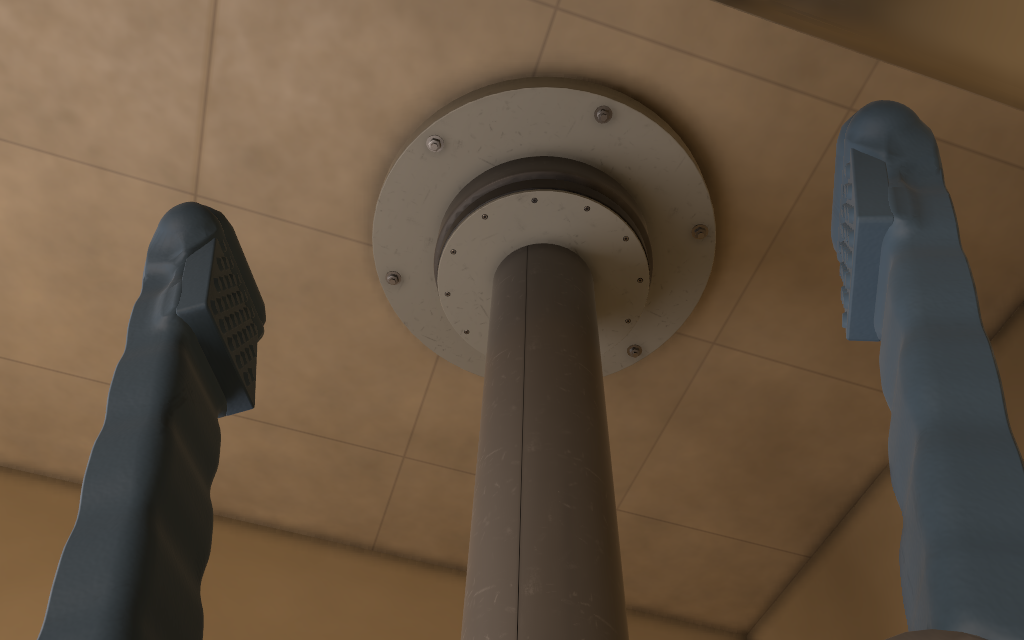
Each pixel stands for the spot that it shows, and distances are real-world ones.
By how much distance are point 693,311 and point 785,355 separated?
19.6cm

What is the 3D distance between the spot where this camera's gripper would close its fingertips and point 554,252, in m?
0.975

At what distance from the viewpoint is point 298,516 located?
1.720m

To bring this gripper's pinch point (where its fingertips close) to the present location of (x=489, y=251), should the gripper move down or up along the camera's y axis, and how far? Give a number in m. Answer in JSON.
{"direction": "up", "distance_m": 0.077}

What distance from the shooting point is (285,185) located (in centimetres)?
127.8

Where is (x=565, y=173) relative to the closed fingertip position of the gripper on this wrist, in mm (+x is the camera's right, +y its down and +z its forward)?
(72, -185, 972)

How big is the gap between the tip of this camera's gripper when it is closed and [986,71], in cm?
30.8

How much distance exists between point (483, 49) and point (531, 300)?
0.377 m

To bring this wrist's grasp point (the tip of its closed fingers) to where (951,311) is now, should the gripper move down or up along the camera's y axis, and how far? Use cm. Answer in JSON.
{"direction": "down", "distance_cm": 2.1}

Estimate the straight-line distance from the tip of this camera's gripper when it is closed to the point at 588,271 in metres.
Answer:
1.004

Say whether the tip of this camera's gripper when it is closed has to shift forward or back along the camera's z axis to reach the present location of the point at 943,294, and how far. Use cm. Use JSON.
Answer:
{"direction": "back", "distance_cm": 6.2}

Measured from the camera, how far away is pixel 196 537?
0.392 feet

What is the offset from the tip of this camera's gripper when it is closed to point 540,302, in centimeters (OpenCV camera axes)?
(3.3, -0.1, 86.4)

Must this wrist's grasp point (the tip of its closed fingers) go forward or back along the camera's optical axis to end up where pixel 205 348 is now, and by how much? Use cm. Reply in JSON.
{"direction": "back", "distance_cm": 2.8}

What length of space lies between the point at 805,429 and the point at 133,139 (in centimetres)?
126.7

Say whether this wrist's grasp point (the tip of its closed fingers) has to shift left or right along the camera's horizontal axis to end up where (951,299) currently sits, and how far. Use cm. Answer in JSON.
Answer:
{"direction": "right", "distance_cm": 5.7}

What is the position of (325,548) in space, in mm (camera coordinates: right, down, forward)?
(-400, 490, 1743)

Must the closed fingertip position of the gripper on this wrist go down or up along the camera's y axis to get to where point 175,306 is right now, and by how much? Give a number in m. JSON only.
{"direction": "down", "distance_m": 0.019}

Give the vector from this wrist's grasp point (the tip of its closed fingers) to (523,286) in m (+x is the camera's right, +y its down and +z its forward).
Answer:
(0.012, -0.023, 0.905)

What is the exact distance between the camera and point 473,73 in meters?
1.168
